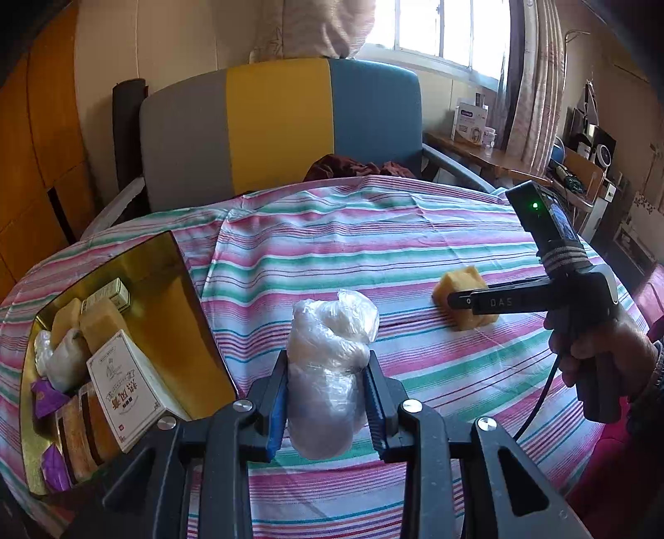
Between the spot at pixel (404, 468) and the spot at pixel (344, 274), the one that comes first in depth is the spot at pixel (404, 468).
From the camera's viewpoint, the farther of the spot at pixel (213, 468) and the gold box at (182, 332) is the gold box at (182, 332).
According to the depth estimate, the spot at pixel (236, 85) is 652 mm from the camera.
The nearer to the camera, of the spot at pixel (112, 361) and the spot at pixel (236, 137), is the spot at pixel (112, 361).
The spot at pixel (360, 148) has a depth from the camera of 851 mm.
